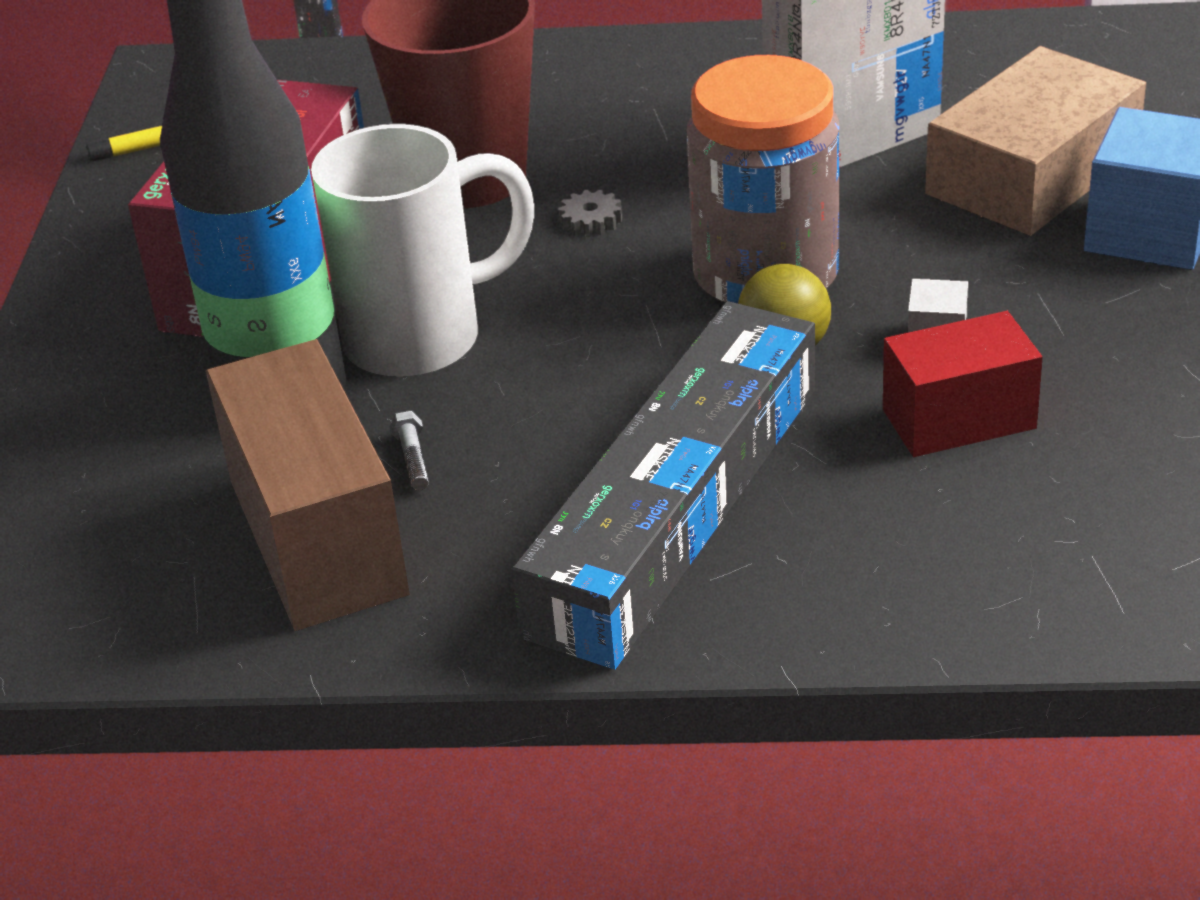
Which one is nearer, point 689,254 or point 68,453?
point 68,453

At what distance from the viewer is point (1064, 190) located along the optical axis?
1.058 meters

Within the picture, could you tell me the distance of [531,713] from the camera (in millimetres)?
836

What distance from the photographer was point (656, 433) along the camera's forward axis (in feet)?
2.916

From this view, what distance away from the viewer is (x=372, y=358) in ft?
3.262

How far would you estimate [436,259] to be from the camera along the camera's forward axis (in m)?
0.965

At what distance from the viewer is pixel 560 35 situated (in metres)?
1.244

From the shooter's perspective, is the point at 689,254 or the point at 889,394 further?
the point at 689,254

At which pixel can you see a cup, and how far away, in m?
(458, 80), 1.047 m

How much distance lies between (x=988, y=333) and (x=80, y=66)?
2360 mm

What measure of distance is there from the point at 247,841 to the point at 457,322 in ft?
3.367

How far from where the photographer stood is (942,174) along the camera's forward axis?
1.071m

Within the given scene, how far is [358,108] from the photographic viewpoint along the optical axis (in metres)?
1.067

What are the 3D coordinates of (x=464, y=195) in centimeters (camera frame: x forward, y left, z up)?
(109.9, 7.0, 13.1)

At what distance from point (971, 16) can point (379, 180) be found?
1.342 ft

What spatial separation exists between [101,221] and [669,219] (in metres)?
0.298

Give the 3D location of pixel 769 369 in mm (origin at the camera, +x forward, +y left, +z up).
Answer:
(918, -73, 35)

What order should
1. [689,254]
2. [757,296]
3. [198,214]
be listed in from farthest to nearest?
1. [689,254]
2. [757,296]
3. [198,214]
